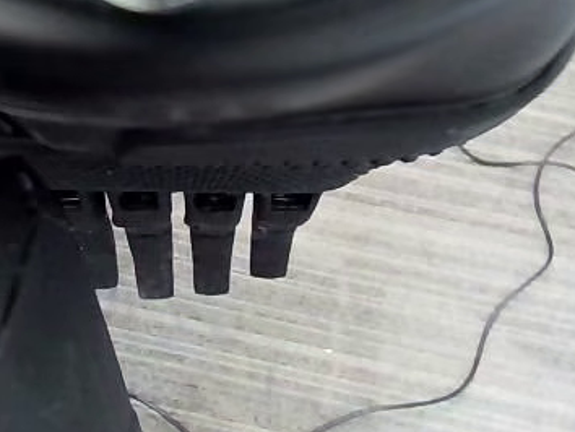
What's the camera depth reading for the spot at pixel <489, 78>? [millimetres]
It's about 76 mm away.
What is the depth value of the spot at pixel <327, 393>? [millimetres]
It's about 637 mm away.
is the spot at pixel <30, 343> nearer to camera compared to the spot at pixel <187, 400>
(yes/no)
yes
